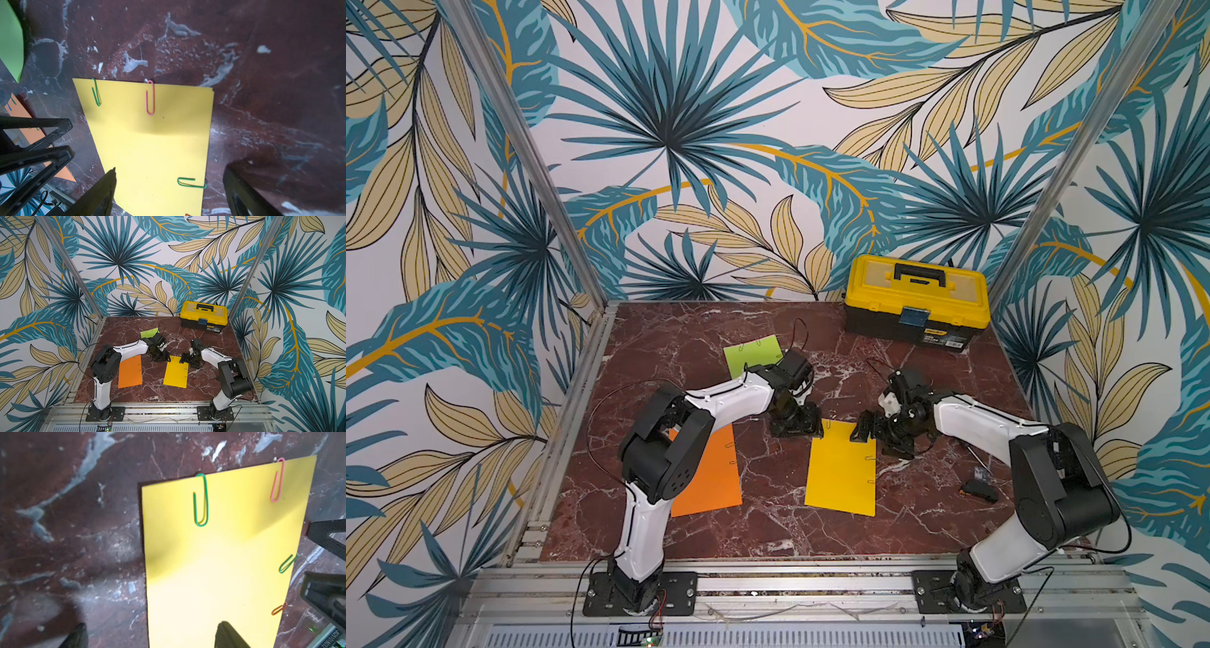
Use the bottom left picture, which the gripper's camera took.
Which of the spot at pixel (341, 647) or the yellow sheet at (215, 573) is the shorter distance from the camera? yellow sheet at (215, 573)
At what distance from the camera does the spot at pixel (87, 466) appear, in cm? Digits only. 7
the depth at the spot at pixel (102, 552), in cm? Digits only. 9
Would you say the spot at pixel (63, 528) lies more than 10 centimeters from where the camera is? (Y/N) N
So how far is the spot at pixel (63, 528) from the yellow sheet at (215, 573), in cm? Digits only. 10
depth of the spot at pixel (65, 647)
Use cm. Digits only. 8
